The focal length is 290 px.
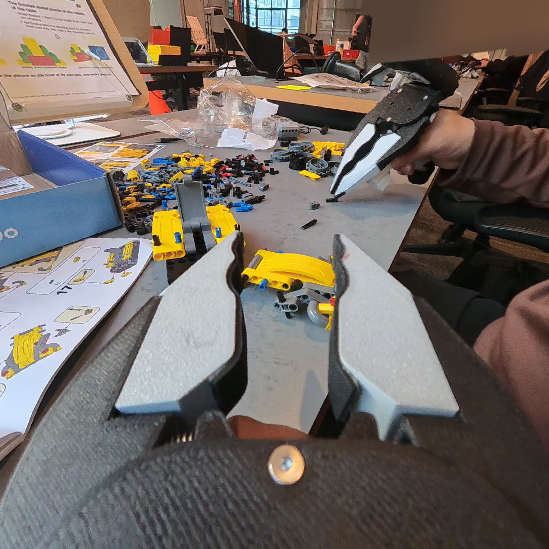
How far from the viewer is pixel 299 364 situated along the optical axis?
188 mm

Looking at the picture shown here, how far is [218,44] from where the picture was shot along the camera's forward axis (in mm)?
4114

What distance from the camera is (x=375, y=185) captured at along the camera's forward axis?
14.69 inches

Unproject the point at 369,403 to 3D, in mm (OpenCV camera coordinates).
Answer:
(22, 29, 67)

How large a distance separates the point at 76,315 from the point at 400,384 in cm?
21.8

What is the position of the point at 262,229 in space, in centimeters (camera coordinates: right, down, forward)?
(-1.2, -5.2, 32.4)

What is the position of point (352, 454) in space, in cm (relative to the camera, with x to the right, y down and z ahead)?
(1.4, 3.2, 5.2)

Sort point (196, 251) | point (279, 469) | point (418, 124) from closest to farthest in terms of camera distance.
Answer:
1. point (279, 469)
2. point (196, 251)
3. point (418, 124)

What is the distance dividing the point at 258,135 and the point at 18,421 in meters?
0.588

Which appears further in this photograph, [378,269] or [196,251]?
[196,251]

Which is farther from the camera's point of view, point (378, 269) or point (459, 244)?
point (459, 244)

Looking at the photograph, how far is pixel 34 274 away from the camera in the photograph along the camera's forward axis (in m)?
0.248

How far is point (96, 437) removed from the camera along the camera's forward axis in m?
0.061

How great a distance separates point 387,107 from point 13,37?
0.564m

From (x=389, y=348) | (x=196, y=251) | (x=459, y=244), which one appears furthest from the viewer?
(x=459, y=244)

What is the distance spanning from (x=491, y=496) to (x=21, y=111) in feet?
2.039

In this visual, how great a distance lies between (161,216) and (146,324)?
209 mm

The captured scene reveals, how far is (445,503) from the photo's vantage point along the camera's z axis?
46 millimetres

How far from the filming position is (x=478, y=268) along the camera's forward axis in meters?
0.741

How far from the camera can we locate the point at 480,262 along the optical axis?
2.437 ft

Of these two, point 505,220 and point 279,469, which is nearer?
point 279,469

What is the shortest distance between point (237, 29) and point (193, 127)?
2.249 feet

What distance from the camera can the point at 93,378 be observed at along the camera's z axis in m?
0.072
